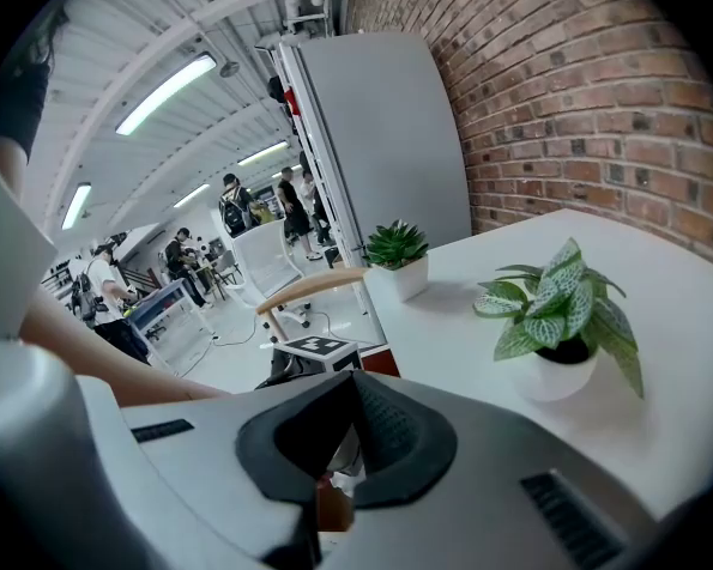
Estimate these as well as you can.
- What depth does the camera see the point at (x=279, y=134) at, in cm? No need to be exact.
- Roughly 309 centimetres.
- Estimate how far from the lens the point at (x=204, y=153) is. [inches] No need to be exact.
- The camera is 99 inches from the point at (x=204, y=153).
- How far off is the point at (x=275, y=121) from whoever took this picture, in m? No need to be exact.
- Maybe 2.65 metres.
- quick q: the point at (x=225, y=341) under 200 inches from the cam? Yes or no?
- yes
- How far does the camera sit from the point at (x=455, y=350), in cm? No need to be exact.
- 13 centimetres or so.
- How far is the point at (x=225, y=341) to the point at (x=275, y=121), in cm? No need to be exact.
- approx 403 centimetres
